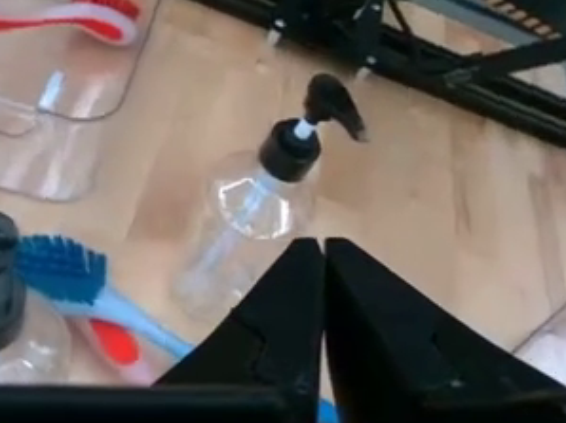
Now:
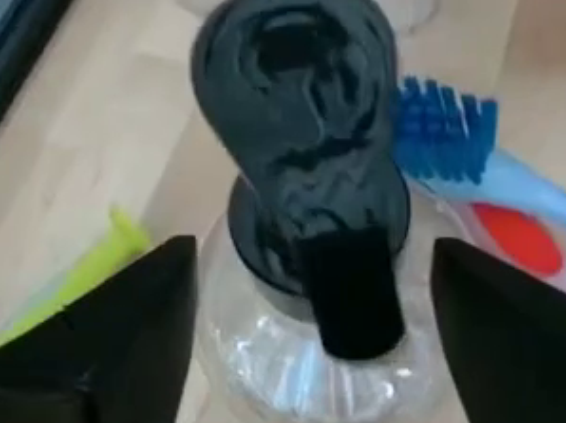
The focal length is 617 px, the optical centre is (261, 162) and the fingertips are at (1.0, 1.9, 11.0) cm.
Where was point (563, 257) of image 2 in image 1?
[139, 355]
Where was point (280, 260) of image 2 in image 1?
out of view
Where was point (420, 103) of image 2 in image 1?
[61, 252]
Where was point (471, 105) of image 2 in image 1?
[92, 257]
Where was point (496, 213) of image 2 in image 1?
[102, 325]
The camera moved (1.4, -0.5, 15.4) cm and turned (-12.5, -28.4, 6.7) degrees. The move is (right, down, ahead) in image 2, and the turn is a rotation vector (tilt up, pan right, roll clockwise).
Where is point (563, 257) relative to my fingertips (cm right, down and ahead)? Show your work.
In image 1: (139, 355)
Lens distortion: small
Without the rotation = (139, 355) rotated by (12.5, 28.4, -6.7) degrees = (467, 211)
Disparity in x = 467 - 563 = -96 px
Pixels from centre = 467 - 261 = 206 px
Depth = (focal length · move right - pixels from centre · move ahead) / disparity = (617 · 1.4 - 206 · 15.4) / (-96) = (863.8 - 3172.4) / (-96) = -2308.6 / (-96) = 24.0 cm
Right of the camera = (x - centre x) · depth / focal length = (563 - 261) · 24.0 / 617 = 11.7 cm
Down from the camera = (y - centre y) · depth / focal length = (257 - 162) · 24.0 / 617 = 3.7 cm
Offset = (right, down, depth) - fingertips = (11.7, 3.7, 24.0) - (1.0, 1.9, 11.0) = (10.7, 1.8, 13.0) cm
If I closed now, would that point be between the fingertips? no
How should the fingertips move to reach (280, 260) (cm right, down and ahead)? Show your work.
In image 1: out of view, so can't triangulate
Depth by eye ≈ 9.6 cm
Right of the camera = (x - centre x) · depth / focal length = (280 - 261) · 9.6 / 617 = 0.3 cm
Down from the camera = (y - centre y) · depth / focal length = (260 - 162) · 9.6 / 617 = 1.5 cm
Offset = (right, down, depth) - fingertips = (0.3, 1.5, 9.6) - (1.0, 1.9, 11.0) = (-0.7, -0.4, -1.4) cm
If I closed now, would that point be between the fingertips? yes
